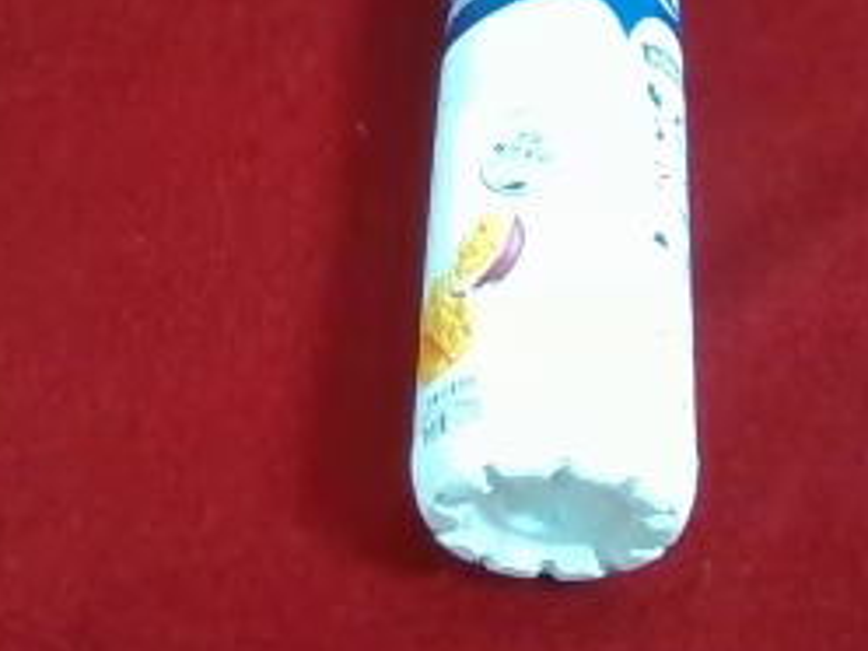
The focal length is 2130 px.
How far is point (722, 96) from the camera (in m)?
0.450
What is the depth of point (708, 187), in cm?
43.7
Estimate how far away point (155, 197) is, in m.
0.442
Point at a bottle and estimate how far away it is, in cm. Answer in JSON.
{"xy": [554, 446], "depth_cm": 35.1}
